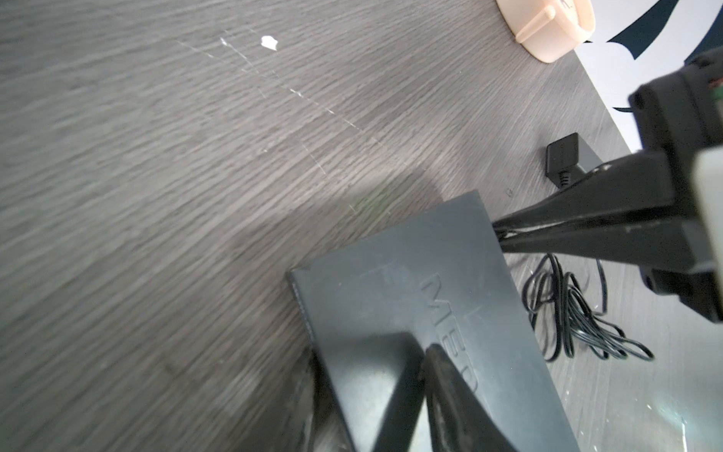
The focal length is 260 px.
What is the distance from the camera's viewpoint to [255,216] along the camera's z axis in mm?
104

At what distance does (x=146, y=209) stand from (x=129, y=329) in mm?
35

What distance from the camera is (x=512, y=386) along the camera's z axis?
0.117m

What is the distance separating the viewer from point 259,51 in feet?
0.390

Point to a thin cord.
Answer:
[584,321]

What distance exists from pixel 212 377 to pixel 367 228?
0.260ft

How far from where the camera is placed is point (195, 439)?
3.31 inches

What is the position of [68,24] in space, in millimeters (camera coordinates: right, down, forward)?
(-99, -64, 89)

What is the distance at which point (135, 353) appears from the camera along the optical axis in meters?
0.081

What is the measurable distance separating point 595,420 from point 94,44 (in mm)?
333

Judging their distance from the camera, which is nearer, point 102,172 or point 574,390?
point 102,172

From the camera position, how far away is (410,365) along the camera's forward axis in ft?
0.309

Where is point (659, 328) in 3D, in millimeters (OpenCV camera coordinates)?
(320, 103, 268)

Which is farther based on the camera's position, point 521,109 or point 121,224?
point 521,109

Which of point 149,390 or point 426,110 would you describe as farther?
point 426,110

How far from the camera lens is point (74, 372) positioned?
7.5cm

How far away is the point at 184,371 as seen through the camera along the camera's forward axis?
0.086 metres

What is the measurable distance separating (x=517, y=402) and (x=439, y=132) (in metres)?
0.142
